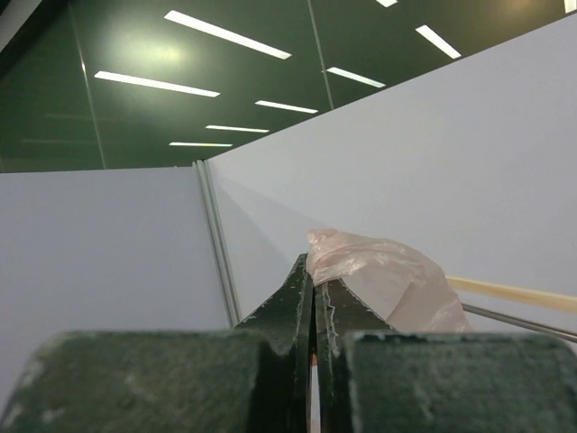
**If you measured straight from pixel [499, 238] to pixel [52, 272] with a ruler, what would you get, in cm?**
85.4

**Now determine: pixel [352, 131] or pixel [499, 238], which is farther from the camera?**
pixel [352, 131]

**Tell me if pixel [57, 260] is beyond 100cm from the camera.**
No.

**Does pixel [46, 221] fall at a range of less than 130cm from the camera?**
Yes.

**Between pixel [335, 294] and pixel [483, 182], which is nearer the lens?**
pixel [335, 294]

